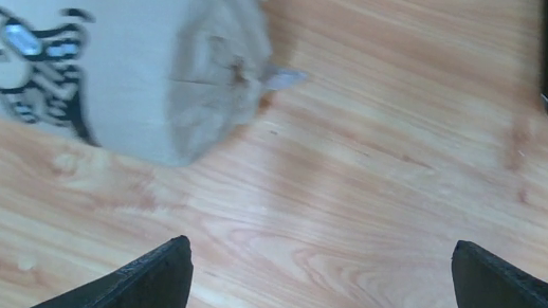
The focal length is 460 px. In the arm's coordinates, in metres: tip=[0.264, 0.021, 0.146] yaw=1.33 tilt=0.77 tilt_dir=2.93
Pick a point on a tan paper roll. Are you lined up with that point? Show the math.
Tan paper roll: at (91, 38)
Going straight down, the gripper lands at: (328, 197)
Error right in the picture ≈ -0.089 m
Error up in the picture ≈ 0.073 m
Picture right, in the arm's axes = (cos(yaw), sin(yaw)) = (cos(1.33), sin(1.33)) = (0.238, 0.971)
Picture up, in the arm's axes = (-sin(yaw), cos(yaw)) = (-0.971, 0.238)
Move = error right × picture right + error up × picture up = -0.089 × (0.238, 0.971) + 0.073 × (-0.971, 0.238) = (-0.092, -0.069) m
Target = tip + move = (0.264, 0.021) + (-0.092, -0.069) = (0.172, -0.048) m
Length of the move = √((-0.092)² + (-0.069)²) = 0.115 m
Lined up (within 0.02 m)? 0.115 ≥ 0.02, so no
